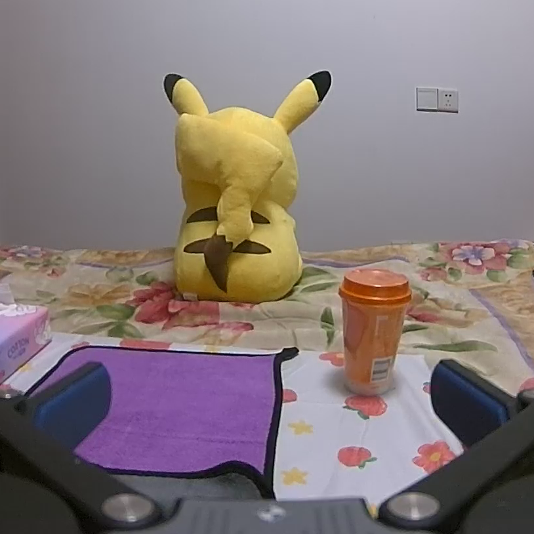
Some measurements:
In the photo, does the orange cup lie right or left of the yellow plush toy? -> Right
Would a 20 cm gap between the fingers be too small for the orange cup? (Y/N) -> N
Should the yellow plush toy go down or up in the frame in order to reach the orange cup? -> Down
